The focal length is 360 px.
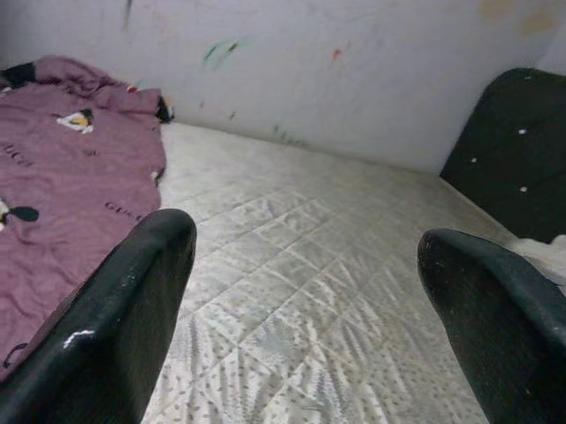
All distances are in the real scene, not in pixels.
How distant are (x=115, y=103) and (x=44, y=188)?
0.54m

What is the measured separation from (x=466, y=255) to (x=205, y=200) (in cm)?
89.4

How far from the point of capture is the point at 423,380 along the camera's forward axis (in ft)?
2.06

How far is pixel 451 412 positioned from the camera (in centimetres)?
58.5

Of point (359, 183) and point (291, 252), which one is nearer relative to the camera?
point (291, 252)

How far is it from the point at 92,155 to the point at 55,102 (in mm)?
294

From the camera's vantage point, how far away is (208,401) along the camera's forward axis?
0.49 meters

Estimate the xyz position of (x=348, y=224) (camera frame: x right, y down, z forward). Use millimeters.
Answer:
(189, 42, 1059)

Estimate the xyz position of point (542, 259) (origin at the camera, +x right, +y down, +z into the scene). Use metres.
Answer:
(0.713, 0.135, 0.980)

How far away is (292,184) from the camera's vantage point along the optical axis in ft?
3.90

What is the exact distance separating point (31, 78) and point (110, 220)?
2.399ft

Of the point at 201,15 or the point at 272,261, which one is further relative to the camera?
the point at 201,15

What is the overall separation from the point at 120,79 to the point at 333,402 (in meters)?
1.24

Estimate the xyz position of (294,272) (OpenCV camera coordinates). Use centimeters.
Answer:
(2.0, 13.6, 78.6)

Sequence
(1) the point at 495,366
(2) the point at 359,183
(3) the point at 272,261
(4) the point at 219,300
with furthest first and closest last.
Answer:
(2) the point at 359,183, (3) the point at 272,261, (4) the point at 219,300, (1) the point at 495,366

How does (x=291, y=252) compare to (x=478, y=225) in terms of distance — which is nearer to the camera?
(x=291, y=252)

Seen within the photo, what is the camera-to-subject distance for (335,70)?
1.43 meters

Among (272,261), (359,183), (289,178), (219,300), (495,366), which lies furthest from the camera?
(359,183)

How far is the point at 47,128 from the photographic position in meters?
0.92

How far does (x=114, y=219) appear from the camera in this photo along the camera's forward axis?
0.73 meters

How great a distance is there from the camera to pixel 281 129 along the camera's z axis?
1.51 metres

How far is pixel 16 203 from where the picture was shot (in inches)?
26.69
